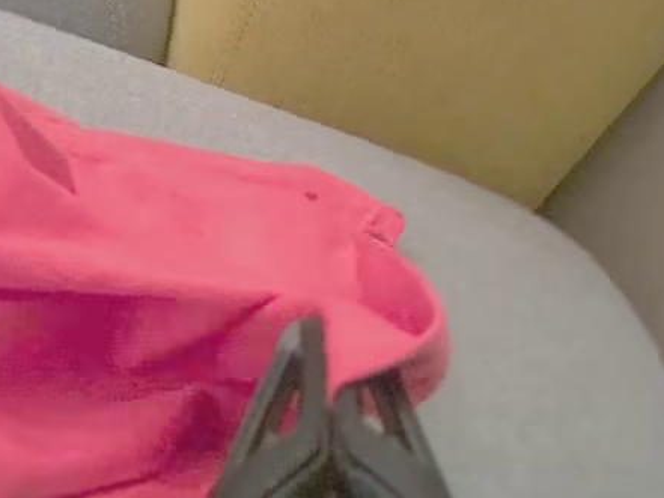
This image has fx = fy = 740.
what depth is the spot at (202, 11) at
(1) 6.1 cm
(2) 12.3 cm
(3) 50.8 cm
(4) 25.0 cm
3
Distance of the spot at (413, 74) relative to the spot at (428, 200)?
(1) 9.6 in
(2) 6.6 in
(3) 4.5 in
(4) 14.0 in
3
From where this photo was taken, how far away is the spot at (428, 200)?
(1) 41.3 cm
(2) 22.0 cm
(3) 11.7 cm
1
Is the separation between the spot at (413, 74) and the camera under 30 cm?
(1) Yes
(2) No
2
